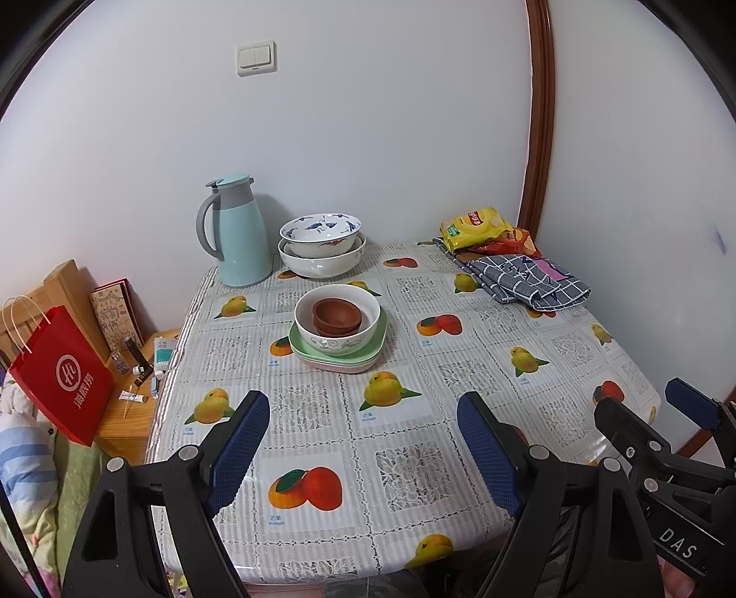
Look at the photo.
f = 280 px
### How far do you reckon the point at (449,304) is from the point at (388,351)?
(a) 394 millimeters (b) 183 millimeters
b

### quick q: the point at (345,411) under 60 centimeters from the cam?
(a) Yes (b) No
a

